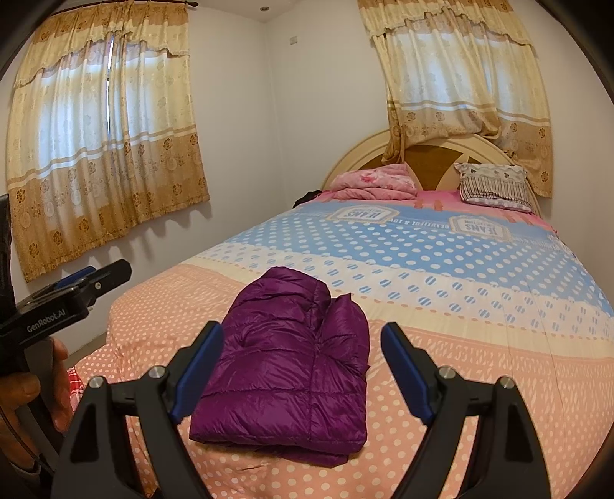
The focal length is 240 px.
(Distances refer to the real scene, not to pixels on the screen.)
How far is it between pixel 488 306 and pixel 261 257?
0.691m

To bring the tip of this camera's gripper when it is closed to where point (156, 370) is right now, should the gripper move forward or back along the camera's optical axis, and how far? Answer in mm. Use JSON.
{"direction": "back", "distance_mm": 60}

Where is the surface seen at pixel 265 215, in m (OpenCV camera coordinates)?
(-0.354, -0.461, 2.304)

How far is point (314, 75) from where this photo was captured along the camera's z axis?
168.8 centimetres

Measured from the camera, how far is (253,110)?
187.1 cm

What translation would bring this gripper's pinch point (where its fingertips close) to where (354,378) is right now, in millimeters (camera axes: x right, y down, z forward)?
(54, 85, 92)

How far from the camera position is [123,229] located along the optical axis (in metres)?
1.169

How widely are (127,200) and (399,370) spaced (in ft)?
5.393

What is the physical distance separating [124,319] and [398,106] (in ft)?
6.683

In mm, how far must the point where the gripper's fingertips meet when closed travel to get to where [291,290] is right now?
248

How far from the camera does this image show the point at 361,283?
573 millimetres

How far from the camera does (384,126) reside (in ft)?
5.228

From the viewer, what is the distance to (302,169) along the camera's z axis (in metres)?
2.234

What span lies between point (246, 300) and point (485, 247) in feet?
2.623

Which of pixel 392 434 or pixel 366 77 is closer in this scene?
pixel 392 434

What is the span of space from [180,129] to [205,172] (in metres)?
0.424

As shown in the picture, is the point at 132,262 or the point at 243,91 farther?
the point at 243,91

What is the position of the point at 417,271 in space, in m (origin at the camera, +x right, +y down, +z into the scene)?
(0.316, 0.025, 0.584)

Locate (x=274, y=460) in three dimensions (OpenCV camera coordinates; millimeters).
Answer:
(-32, 245, 213)

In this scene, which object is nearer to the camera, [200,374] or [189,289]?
[200,374]

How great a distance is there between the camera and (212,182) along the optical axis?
174.9 cm

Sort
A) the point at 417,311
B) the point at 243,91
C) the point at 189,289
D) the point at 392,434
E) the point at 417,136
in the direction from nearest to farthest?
the point at 392,434 < the point at 417,311 < the point at 189,289 < the point at 417,136 < the point at 243,91

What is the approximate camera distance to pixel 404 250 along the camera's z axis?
707mm

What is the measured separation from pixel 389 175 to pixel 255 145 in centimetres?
130.0

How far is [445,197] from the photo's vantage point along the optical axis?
1.313 metres

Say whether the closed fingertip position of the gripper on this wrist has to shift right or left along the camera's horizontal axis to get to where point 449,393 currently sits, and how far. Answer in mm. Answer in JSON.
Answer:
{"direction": "right", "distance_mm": 50}

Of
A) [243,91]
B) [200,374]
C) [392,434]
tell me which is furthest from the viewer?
[243,91]
